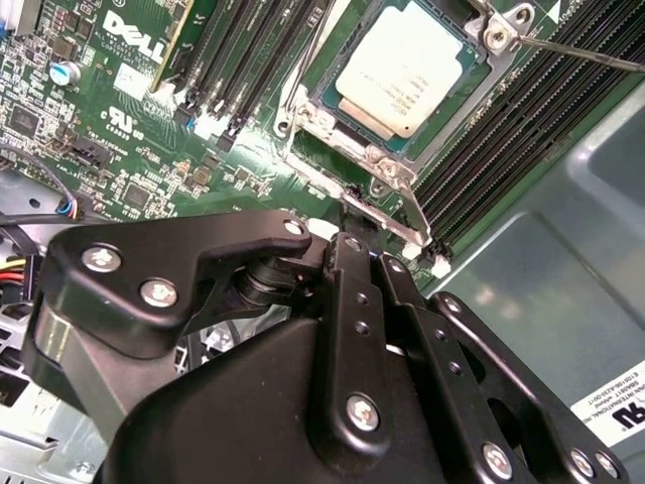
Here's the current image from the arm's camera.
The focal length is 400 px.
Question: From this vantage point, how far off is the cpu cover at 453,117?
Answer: 18.1 cm.

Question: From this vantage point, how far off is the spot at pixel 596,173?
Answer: 17.7 cm.

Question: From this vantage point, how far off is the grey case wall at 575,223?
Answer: 17.0 cm.

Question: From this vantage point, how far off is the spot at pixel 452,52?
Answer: 16.3 cm.

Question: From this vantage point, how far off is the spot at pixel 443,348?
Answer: 9.0 cm.

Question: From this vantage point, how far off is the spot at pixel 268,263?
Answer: 11.1 cm.

